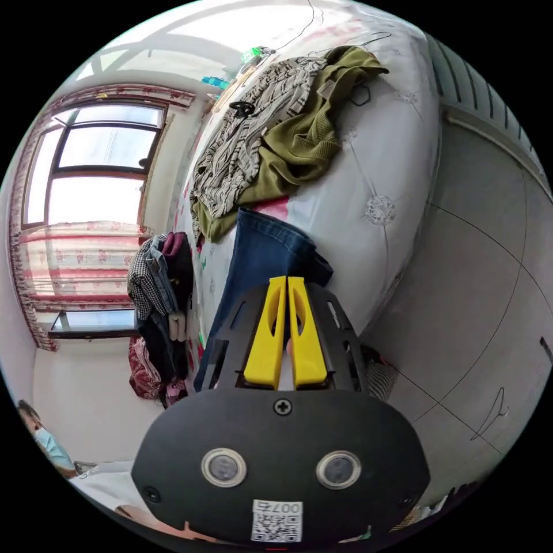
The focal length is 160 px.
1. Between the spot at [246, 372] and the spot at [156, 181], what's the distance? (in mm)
Best guess: 1800 mm.
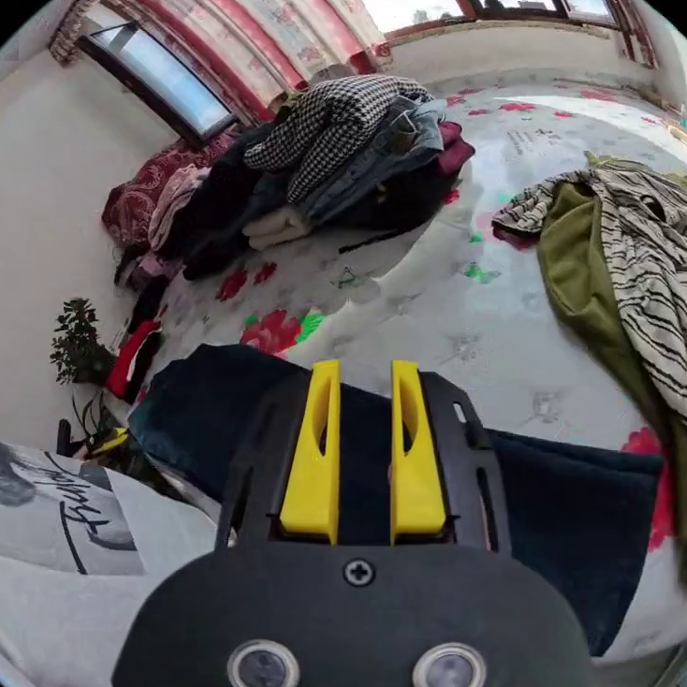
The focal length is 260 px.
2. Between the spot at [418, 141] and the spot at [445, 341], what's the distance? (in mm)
Best guess: 268 mm.
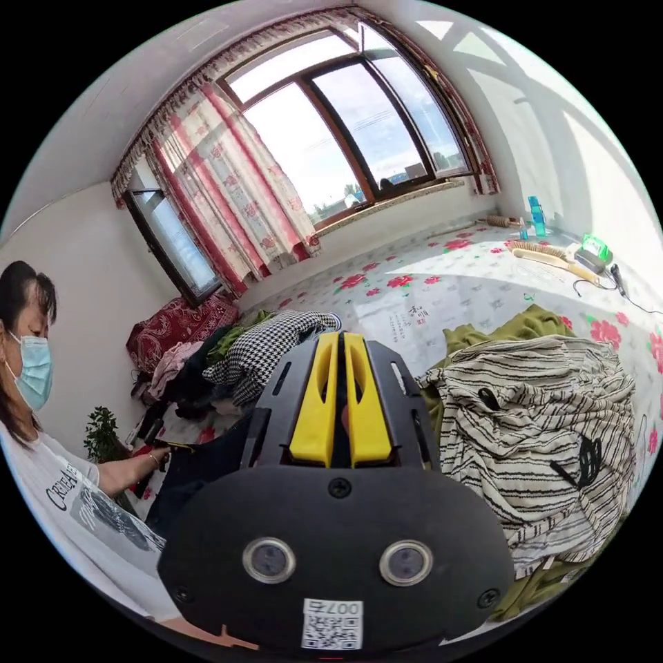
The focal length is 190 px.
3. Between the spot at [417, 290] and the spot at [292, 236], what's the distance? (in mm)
Best guess: 960 mm.
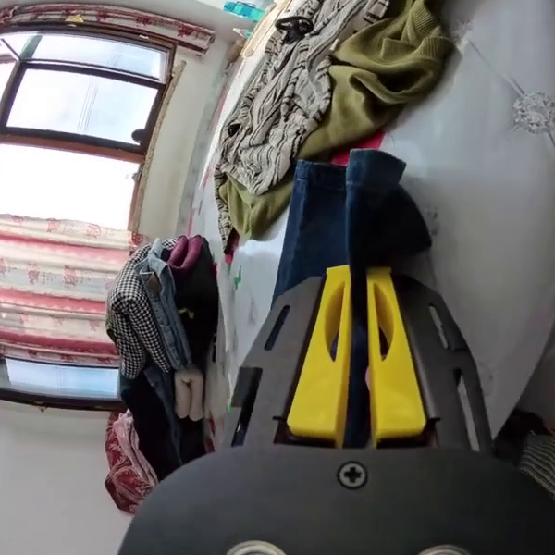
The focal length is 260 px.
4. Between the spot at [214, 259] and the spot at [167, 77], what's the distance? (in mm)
Best guess: 1546 mm.
